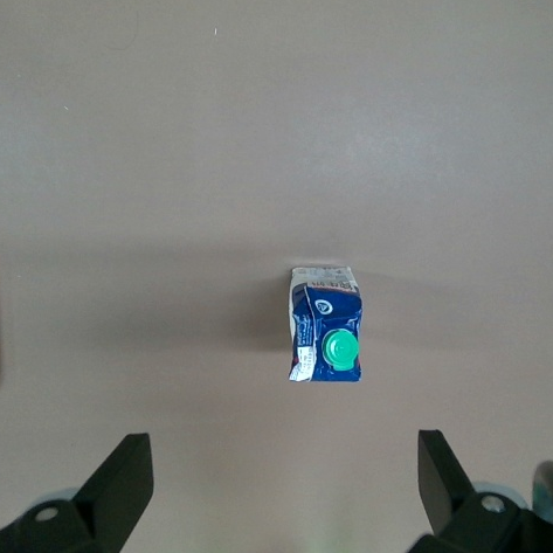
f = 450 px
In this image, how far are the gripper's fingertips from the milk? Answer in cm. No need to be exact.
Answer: 24
